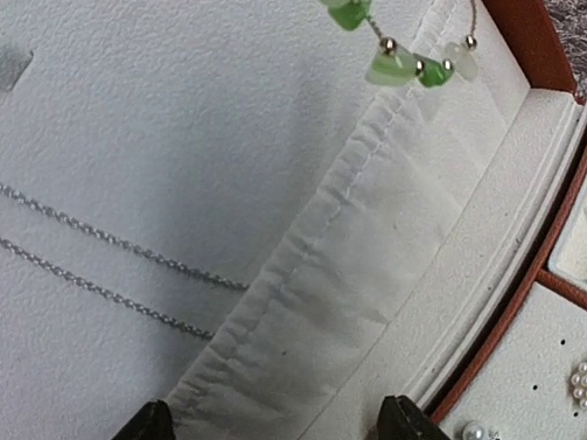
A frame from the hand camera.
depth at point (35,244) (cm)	6.7
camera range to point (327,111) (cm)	8.9
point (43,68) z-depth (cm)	5.8
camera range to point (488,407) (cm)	9.2
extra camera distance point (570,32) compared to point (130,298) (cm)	9.7
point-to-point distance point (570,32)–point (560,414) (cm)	20.8
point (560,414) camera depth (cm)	8.0
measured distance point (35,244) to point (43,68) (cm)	3.4
